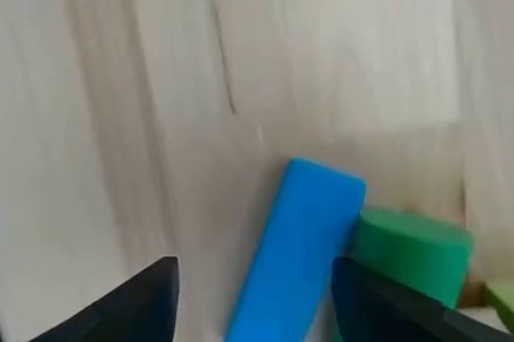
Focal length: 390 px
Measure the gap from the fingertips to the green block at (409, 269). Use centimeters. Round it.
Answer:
Something like 4 centimeters.
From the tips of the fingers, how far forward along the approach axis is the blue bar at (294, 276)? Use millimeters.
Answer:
Around 9 millimeters forward.
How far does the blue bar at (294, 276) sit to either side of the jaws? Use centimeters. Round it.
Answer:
Estimate: 1 centimeter right.
